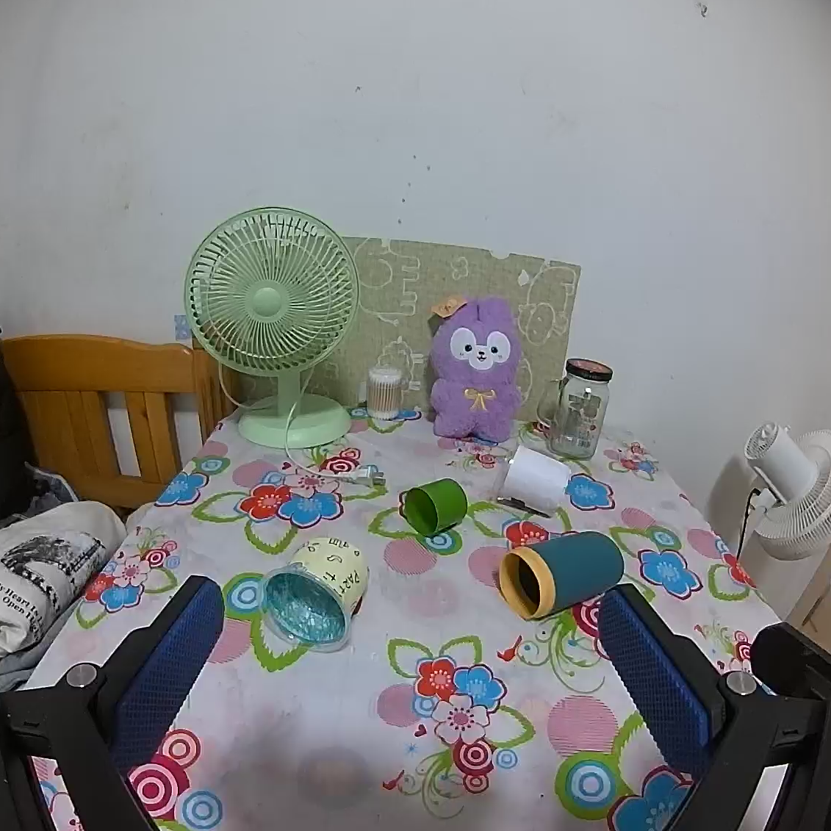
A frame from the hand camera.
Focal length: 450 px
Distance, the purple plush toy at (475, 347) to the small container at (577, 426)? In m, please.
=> About 0.192 m.
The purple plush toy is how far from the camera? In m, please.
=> Somewhere near 0.652 m.
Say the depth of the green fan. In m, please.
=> 0.478 m.
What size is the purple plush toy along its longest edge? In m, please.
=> 0.211 m end to end.
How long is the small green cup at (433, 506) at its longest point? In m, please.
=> That's around 0.071 m.
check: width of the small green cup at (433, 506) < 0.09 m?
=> yes
